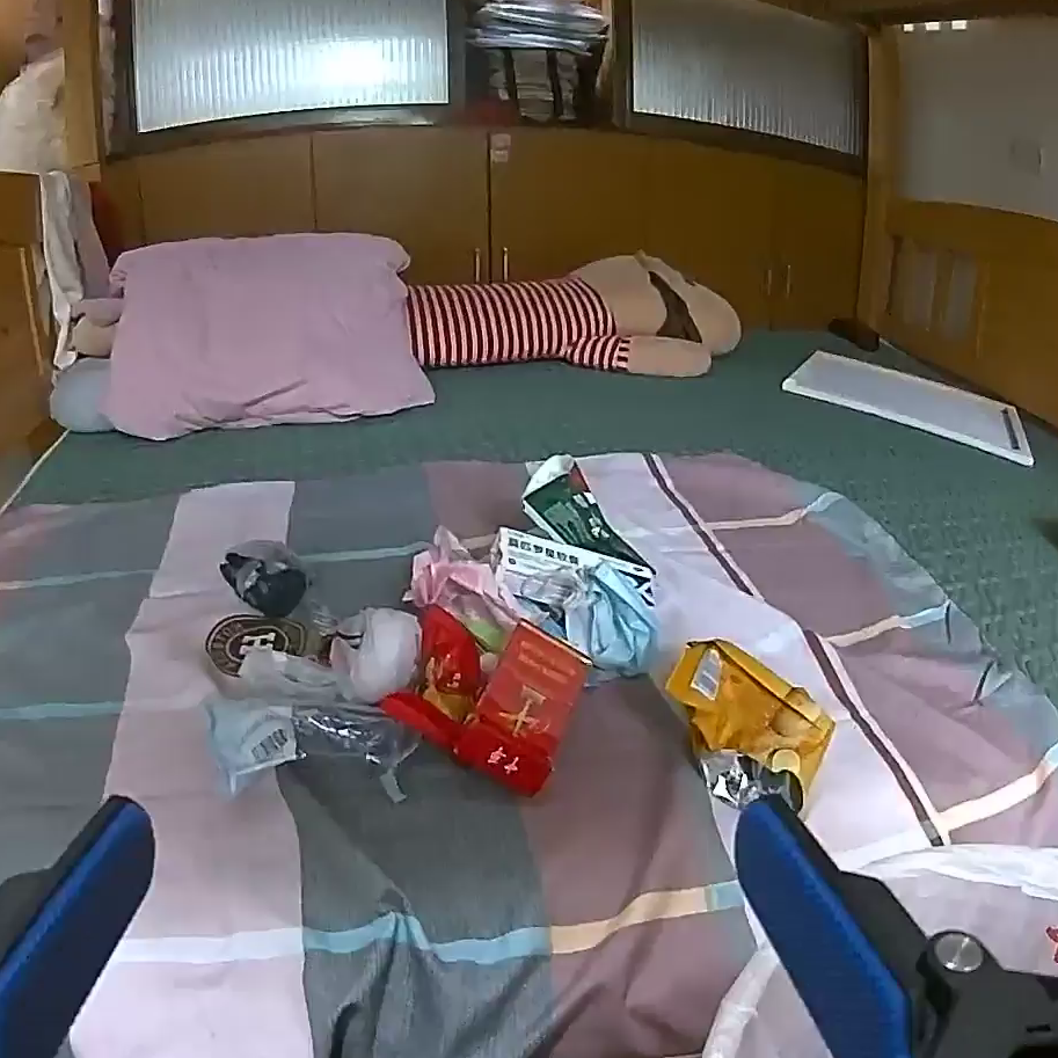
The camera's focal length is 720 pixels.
**Question:** Put a dot at the midpoint of the black wad near (263,574) and the striped plush doll near (552,320): is the black wad near (263,574) to the dot's left or right? Format: JSON
**Answer:** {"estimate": "left"}

**Question:** To remove the yellow snack bag near (749,709) from the shot by discarding one half, left or right, which half goes? Format: JSON
**Answer:** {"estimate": "right"}

